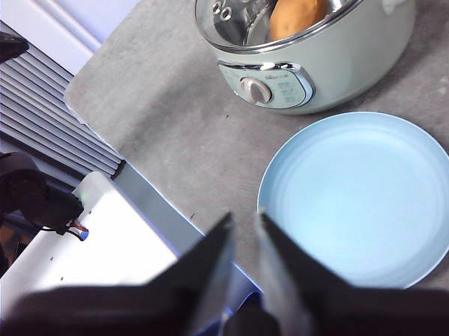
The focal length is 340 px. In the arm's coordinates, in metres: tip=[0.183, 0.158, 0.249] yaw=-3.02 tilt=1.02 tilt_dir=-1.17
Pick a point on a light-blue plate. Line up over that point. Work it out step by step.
Light-blue plate: pixel (362, 188)
Where the gripper would land: (348, 316)
Offset right in the picture ≈ 0.037 m
Offset up in the picture ≈ 0.121 m
Picture right, in the arm's axes = (cos(yaw), sin(yaw)) = (cos(-3.02), sin(-3.02)) = (-0.993, -0.121)
Picture up, in the arm's axes = (-sin(yaw), cos(yaw)) = (0.121, -0.993)
Move = offset right × picture right + offset up × picture up = 0.037 × (-0.993, -0.121) + 0.121 × (0.121, -0.993) = (-0.022, -0.125) m
Goal = tip + move = (0.183, 0.158) + (-0.022, -0.125) = (0.161, 0.033) m
Length of the move = √((-0.022)² + (-0.125)²) = 0.127 m
Lined up already (within 0.02 m)? 0.127 ≥ 0.02, so no
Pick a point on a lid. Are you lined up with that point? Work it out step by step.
Lid: pixel (234, 6)
Where the gripper would land: (348, 316)
Offset right in the picture ≈ -0.058 m
Offset up in the picture ≈ 0.324 m
Picture right, in the arm's axes = (cos(yaw), sin(yaw)) = (cos(-3.02), sin(-3.02)) = (-0.993, -0.121)
Picture up, in the arm's axes = (-sin(yaw), cos(yaw)) = (0.121, -0.993)
Move = offset right × picture right + offset up × picture up = -0.058 × (-0.993, -0.121) + 0.324 × (0.121, -0.993) = (0.097, -0.315) m
Goal = tip + move = (0.183, 0.158) + (0.097, -0.315) = (0.280, -0.157) m
Length of the move = √(0.097² + (-0.315)²) = 0.330 m
Lined up (within 0.02 m)? 0.330 ≥ 0.02, so no
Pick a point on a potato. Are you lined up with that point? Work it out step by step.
Potato: pixel (302, 6)
Where the gripper would land: (348, 316)
Offset right in the picture ≈ 0.018 m, ignoring height (the point only appears left of the landing spot because of the viewpoint)
Offset up in the picture ≈ 0.307 m
Picture right, in the arm's axes = (cos(yaw), sin(yaw)) = (cos(-3.02), sin(-3.02)) = (-0.993, -0.121)
Picture up, in the arm's axes = (-sin(yaw), cos(yaw)) = (0.121, -0.993)
Move = offset right × picture right + offset up × picture up = 0.018 × (-0.993, -0.121) + 0.307 × (0.121, -0.993) = (0.019, -0.307) m
Goal = tip + move = (0.183, 0.158) + (0.019, -0.307) = (0.202, -0.149) m
Length of the move = √(0.019² + (-0.307)²) = 0.308 m
Lined up (within 0.02 m)? 0.308 ≥ 0.02, so no
